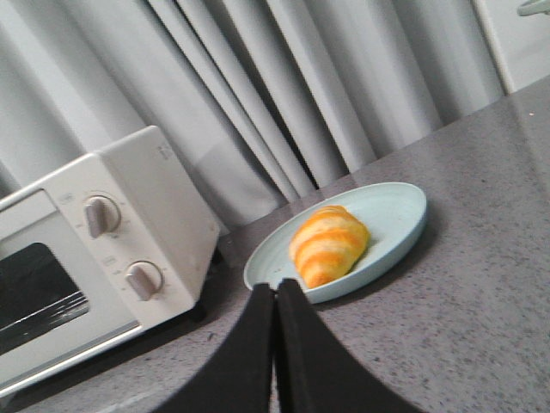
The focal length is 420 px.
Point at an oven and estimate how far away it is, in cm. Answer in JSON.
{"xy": [95, 249], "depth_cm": 40.8}
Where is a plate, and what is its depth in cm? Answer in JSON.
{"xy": [394, 215], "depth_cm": 44.5}
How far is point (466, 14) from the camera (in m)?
0.59
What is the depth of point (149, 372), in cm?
41.1
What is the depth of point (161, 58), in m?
0.64
